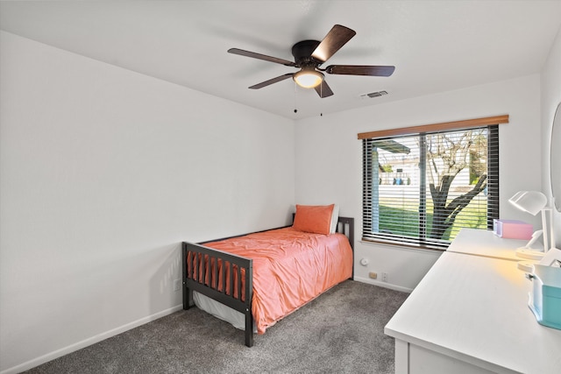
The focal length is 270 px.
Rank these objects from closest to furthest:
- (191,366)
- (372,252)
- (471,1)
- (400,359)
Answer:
1. (400,359)
2. (471,1)
3. (191,366)
4. (372,252)

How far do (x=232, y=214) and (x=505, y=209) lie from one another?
2.96 m

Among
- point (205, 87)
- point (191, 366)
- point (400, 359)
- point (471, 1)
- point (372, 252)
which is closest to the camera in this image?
point (400, 359)

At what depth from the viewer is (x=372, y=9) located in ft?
5.41

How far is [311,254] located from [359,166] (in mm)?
1457

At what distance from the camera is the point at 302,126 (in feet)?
14.2

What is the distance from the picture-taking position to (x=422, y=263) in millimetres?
3252

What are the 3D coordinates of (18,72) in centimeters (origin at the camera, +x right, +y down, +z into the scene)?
(-185, -81, 194)

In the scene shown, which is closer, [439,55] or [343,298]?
[439,55]

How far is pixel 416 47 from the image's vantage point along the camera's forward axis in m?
2.10

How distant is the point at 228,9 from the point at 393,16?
3.35ft

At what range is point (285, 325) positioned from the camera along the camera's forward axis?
255 centimetres

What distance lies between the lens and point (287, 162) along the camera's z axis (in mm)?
4289

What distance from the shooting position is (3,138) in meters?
1.88

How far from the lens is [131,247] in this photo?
2525mm

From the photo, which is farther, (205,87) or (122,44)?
(205,87)

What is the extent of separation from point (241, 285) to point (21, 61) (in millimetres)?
2315

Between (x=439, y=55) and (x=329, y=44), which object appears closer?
(x=329, y=44)

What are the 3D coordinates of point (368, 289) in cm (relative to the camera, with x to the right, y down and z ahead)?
(109, 127, 341)

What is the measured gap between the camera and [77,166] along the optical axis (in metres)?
2.21

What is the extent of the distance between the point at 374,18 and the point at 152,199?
7.84ft

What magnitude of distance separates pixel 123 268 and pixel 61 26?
1.92m

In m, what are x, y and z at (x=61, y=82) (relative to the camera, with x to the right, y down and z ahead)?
(-1.70, -0.81, 2.14)
